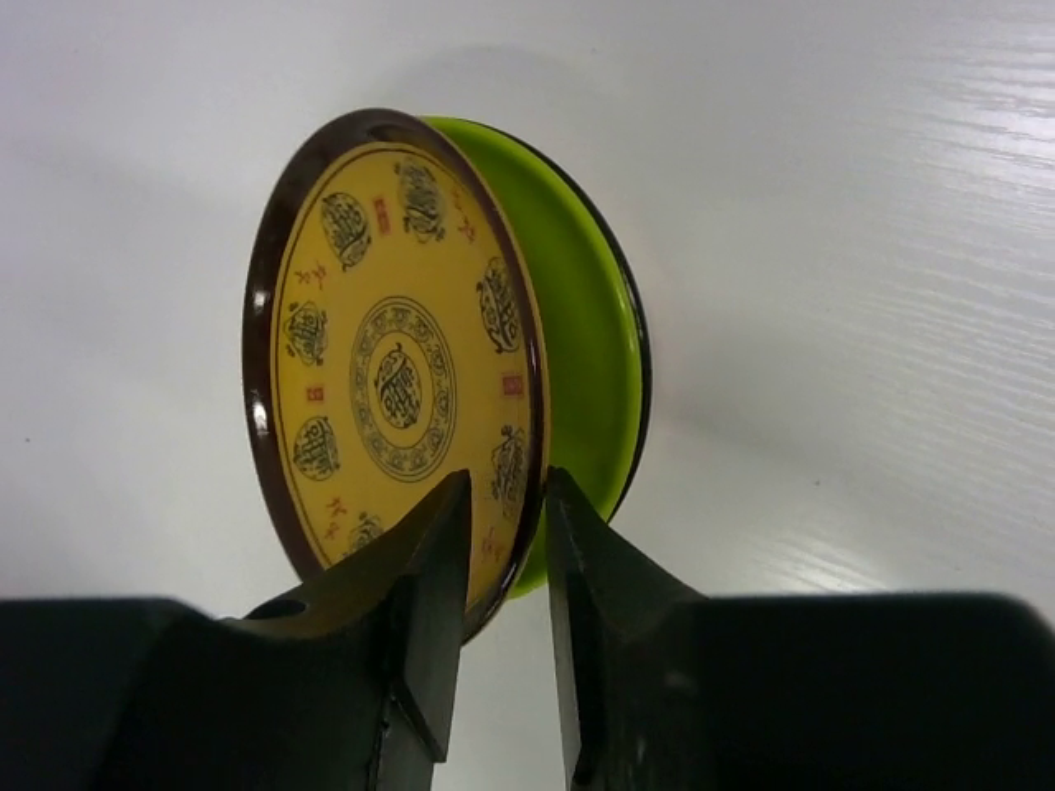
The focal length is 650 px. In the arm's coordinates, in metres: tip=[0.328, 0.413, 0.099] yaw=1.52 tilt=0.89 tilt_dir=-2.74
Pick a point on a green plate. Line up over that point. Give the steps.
Green plate: at (581, 355)
Where the gripper would land: (519, 479)
Offset right in the image ≈ 0.003 m
Offset up in the image ≈ 0.028 m
Image right, in the arm's axes = (cos(yaw), sin(yaw)) = (cos(1.52), sin(1.52)) = (0.051, 0.999)
Image up, in the arm's axes = (-sin(yaw), cos(yaw)) = (-0.999, 0.051)
Move = offset right · image right + offset up · image up = 0.003 · (0.051, 0.999) + 0.028 · (-0.999, 0.051) = (-0.028, 0.004) m
Goal = tip + move = (0.328, 0.413) + (-0.028, 0.004) = (0.300, 0.417) m
Distance to move = √((-0.028)² + 0.004²) = 0.028 m
Already lined up (within 0.02 m)? 0.028 ≥ 0.02, so no
